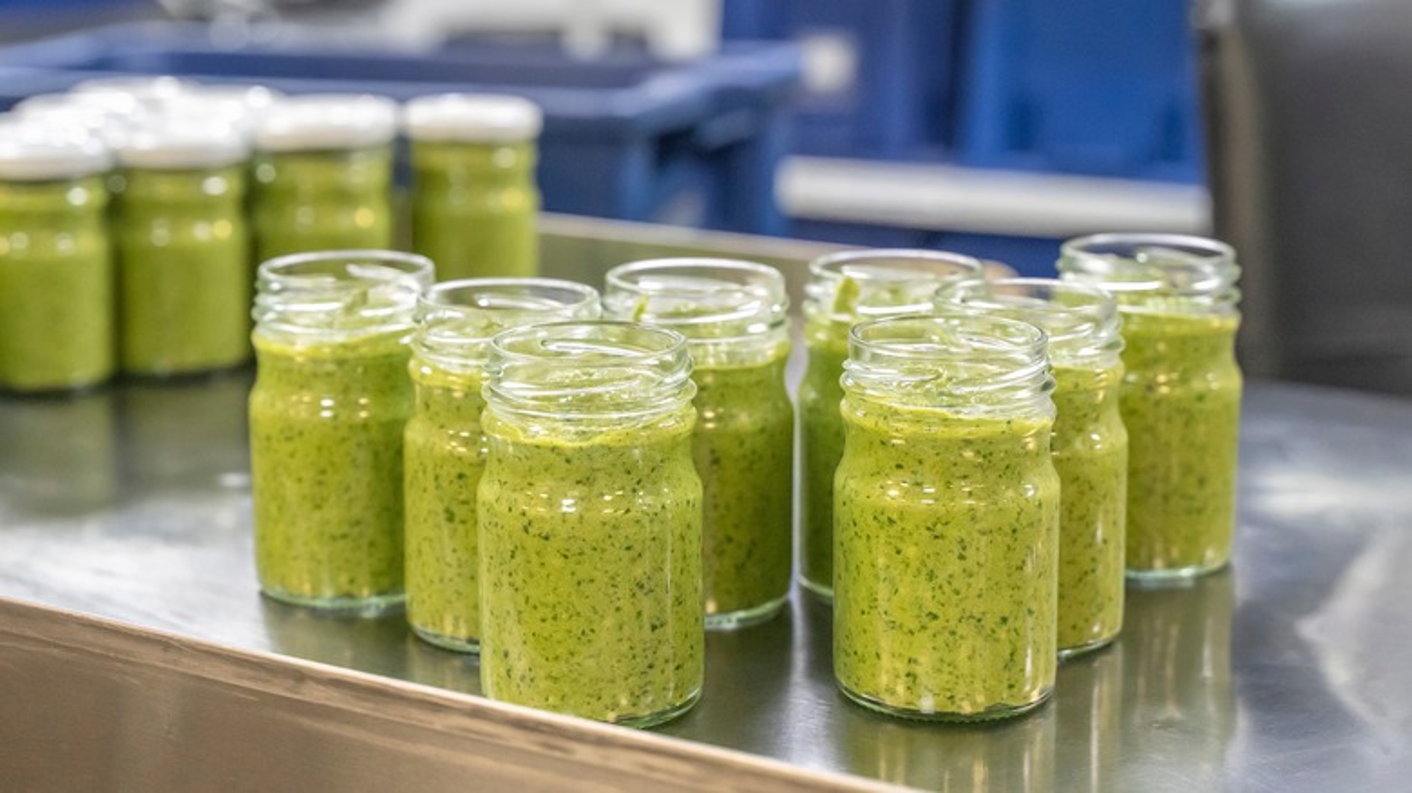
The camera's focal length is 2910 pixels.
Measured across, the jar with white lid located at [181, 247] comes to 2.2 inches.
The breadth of the glass jar located at [945, 518] is about 2.4 inches.
The longest side of the jar mouth located at [589, 370] is approximately 2.2 inches.
Between the white jar lid located at [326, 122] and the jar with white lid located at [181, 247], the physically larger object is the jar with white lid.
